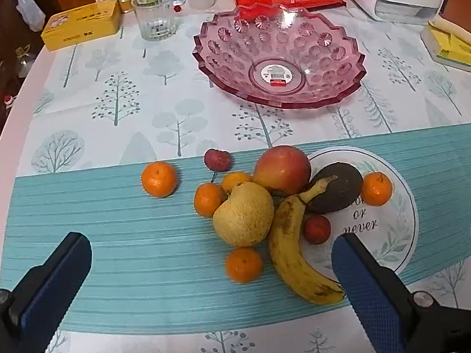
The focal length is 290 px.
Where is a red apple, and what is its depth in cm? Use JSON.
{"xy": [282, 170], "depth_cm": 32.3}
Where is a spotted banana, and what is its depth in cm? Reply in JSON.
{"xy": [294, 250], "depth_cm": 29.6}
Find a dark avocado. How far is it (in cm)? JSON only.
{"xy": [335, 188], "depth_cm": 31.4}
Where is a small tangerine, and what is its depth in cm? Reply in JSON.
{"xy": [244, 264], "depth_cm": 29.1}
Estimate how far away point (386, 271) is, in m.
0.078
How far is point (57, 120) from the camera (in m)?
0.469
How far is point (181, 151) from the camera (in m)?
0.415
